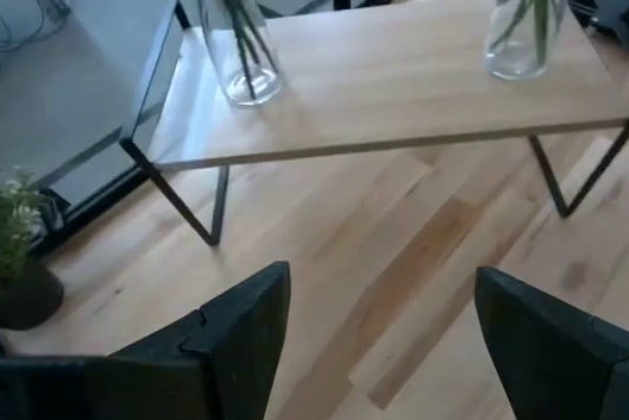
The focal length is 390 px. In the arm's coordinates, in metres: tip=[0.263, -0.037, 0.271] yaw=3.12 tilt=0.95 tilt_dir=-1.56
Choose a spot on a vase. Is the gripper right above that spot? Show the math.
Vase: at (233, 22)
Spot straight below the gripper: (379, 415)
Error right in the image ≈ -0.106 m
Error up in the image ≈ 0.245 m
Image right, in the arm's axes = (cos(yaw), sin(yaw)) = (cos(3.12), sin(3.12)) = (-1.000, 0.022)
Image up, in the arm's axes = (-sin(yaw), cos(yaw)) = (-0.022, -1.000)
Move = error right · image right + error up · image up = -0.106 · (-1.000, 0.022) + 0.245 · (-0.022, -1.000) = (0.101, -0.247) m
New position = tip + move = (0.263, -0.037) + (0.101, -0.247) = (0.364, -0.284) m
Length of the move = √(0.101² + (-0.247)²) = 0.267 m
Lined up (within 0.02 m)? 0.267 ≥ 0.02, so no
